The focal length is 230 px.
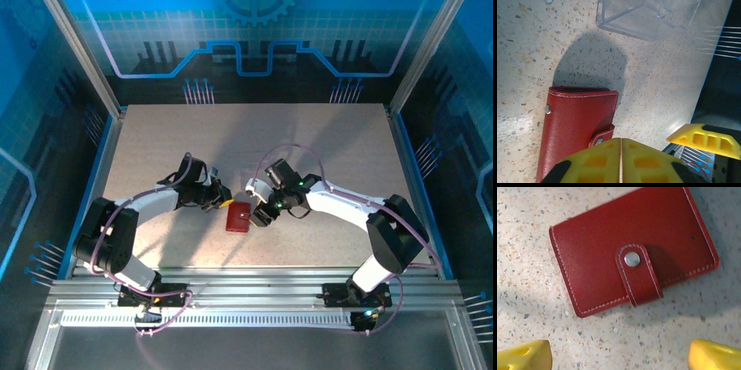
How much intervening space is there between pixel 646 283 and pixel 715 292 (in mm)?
51

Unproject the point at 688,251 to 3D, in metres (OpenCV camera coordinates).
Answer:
(0.045, -0.018, 0.151)

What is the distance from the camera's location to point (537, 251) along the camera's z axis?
0.639 feet

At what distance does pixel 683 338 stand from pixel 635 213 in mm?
94

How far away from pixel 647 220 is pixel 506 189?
0.461ft

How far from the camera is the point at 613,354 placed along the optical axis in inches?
6.84

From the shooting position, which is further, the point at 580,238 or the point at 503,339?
the point at 503,339

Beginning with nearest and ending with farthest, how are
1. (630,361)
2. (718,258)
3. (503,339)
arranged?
(718,258), (630,361), (503,339)

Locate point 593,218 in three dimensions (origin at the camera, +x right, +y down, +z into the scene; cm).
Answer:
(-1.9, -4.4, 16.7)

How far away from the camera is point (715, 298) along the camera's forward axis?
0.162 meters

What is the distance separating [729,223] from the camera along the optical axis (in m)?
0.164

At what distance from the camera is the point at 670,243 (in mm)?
153

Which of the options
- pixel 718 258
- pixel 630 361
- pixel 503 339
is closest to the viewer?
pixel 718 258

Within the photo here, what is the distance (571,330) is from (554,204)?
10.6 centimetres

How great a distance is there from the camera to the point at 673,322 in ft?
0.547

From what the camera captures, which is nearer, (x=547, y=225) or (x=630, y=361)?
(x=630, y=361)

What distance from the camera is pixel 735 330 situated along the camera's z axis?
158 millimetres

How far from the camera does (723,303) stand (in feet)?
0.527

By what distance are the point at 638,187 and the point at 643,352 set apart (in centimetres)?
12.6

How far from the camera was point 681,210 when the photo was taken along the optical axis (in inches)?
6.04

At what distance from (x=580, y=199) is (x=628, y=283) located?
0.088m

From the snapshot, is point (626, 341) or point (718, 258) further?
point (626, 341)

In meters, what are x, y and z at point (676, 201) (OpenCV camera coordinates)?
(0.039, -0.052, 0.154)
